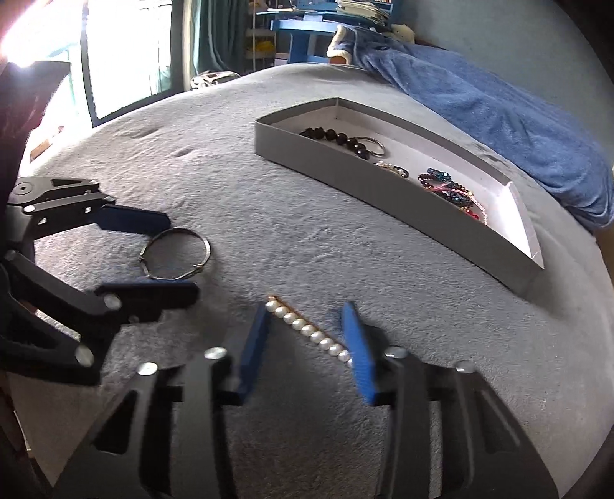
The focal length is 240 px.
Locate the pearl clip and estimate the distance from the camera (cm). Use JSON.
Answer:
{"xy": [311, 332], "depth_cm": 11.2}

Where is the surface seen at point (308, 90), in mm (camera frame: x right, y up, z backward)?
(9, 360, -439)

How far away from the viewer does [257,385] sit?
9.4 cm

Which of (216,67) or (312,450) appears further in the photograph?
(216,67)

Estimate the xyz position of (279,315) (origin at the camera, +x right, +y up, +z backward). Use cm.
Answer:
(-1.2, -3.2, -11.8)

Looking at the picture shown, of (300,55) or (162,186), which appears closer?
(162,186)

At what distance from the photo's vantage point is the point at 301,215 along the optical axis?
169mm

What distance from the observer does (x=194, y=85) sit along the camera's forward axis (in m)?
1.23

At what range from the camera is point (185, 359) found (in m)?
0.10

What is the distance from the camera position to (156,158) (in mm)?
207

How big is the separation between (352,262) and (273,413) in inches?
3.90

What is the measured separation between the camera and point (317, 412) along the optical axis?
0.290ft

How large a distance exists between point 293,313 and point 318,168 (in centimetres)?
12.5

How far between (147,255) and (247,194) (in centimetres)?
8.9

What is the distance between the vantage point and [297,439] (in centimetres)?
7.9

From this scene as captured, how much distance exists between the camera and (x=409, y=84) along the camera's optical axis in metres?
0.68

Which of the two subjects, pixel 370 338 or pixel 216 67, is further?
pixel 216 67

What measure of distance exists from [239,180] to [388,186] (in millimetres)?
120
